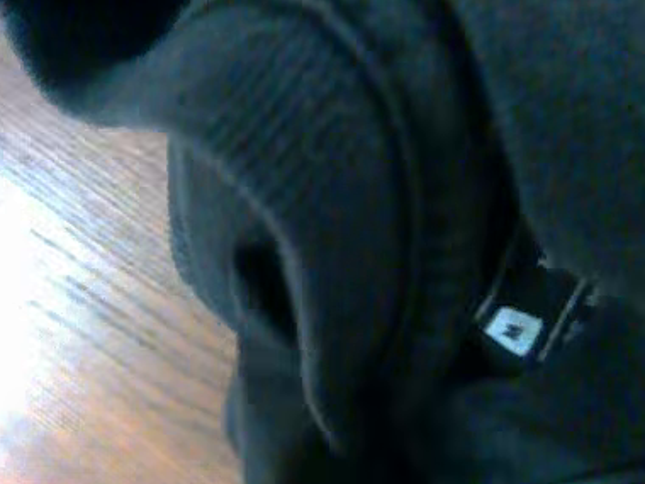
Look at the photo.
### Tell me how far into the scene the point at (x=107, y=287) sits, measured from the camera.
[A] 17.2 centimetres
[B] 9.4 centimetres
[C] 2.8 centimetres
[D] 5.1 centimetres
A

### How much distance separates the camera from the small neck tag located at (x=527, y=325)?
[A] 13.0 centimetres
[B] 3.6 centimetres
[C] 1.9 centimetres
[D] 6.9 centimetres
A

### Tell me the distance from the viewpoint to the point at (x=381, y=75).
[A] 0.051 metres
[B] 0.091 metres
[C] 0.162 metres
B

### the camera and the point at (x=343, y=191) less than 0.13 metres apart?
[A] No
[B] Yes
B

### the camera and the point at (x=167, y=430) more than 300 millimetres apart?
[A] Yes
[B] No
B

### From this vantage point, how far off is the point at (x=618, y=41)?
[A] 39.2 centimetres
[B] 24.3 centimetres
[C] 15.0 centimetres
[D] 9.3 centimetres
D

